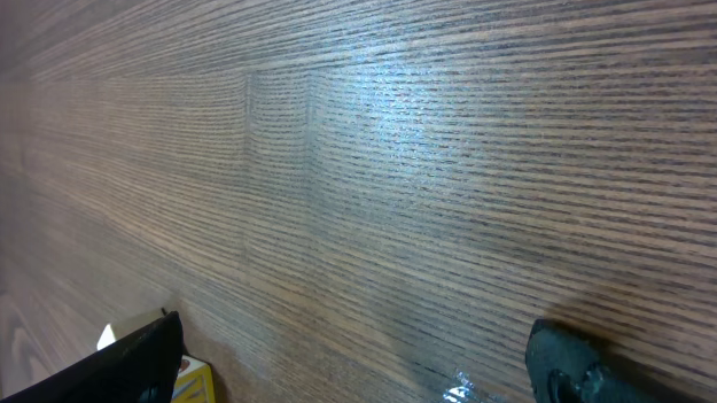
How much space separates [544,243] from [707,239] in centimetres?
3.0

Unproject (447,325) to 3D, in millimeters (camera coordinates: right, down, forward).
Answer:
(27, 37, 111)

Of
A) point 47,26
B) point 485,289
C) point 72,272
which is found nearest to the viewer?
point 485,289

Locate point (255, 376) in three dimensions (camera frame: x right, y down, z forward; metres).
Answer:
(-0.048, 0.081, 0.172)

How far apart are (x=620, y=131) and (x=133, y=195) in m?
0.240

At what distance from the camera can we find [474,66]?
3.82 inches

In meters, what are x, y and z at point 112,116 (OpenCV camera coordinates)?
(-0.152, -0.052, 0.227)

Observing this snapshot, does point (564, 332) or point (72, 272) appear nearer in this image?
point (564, 332)

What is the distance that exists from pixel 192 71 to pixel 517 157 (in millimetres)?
150

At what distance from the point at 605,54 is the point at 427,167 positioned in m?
0.049

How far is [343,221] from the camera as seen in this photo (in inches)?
5.09

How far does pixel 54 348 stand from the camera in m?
0.371

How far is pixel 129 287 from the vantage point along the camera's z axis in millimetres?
244

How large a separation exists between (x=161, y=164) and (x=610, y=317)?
205mm

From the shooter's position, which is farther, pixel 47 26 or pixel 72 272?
pixel 72 272

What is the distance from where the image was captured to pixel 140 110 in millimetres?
205

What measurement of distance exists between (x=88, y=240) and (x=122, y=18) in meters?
0.166

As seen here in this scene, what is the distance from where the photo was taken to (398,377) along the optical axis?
12.4 cm

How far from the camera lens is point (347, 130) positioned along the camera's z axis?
124 mm

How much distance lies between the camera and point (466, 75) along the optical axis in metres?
0.099

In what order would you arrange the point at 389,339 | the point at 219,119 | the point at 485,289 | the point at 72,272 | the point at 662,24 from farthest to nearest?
1. the point at 72,272
2. the point at 219,119
3. the point at 389,339
4. the point at 485,289
5. the point at 662,24

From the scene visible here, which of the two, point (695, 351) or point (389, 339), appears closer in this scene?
point (695, 351)

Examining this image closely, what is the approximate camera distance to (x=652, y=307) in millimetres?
81
